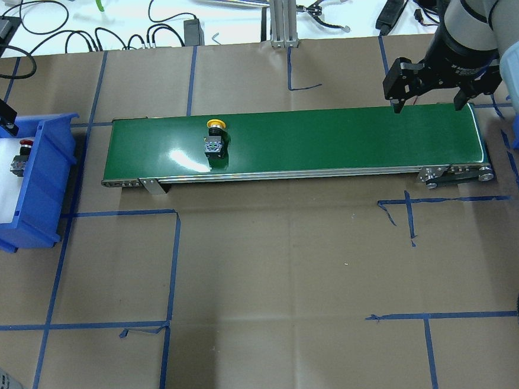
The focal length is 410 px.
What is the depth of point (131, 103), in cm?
103.0
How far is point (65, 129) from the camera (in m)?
0.924
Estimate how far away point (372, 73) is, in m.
1.025
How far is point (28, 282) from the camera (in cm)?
84.9
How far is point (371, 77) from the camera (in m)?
1.015
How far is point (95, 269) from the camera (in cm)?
85.1
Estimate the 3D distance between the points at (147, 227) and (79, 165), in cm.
23.9
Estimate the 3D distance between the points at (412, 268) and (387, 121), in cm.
31.0
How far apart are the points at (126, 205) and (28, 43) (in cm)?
72.5
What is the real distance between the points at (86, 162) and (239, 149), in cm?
37.4
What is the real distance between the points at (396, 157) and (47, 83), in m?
0.900
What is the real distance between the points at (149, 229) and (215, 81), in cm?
41.5
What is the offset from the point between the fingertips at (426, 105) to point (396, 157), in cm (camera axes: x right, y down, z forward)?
1.3, 5.0, 21.5
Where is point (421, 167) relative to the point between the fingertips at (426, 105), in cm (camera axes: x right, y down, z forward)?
6.3, 7.0, 21.4
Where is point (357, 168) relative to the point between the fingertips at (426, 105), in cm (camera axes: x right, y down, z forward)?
-6.5, 7.2, 22.1
